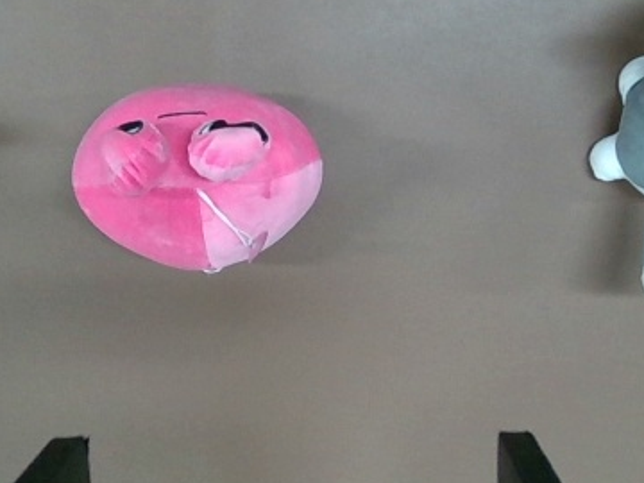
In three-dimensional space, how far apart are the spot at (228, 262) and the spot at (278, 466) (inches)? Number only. 10.2
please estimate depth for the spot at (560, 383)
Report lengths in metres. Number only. 0.664
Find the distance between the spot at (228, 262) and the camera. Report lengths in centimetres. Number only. 53.2
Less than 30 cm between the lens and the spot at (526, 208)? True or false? False.
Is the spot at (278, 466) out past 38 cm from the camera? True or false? True.
